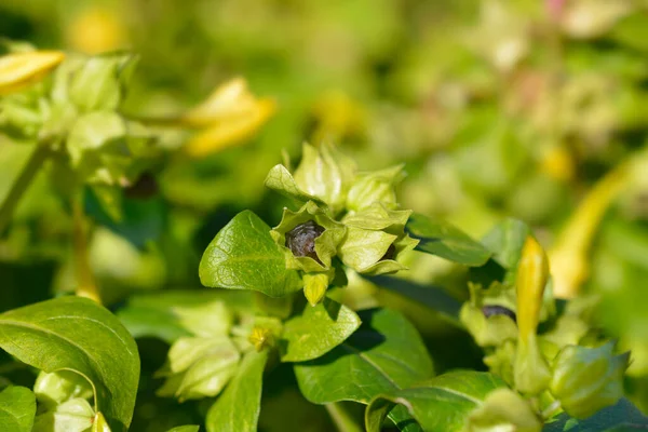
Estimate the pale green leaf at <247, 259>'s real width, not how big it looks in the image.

Around 13 mm.

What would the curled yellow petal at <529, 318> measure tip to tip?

Around 28 mm.

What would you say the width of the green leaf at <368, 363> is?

Around 24 mm.

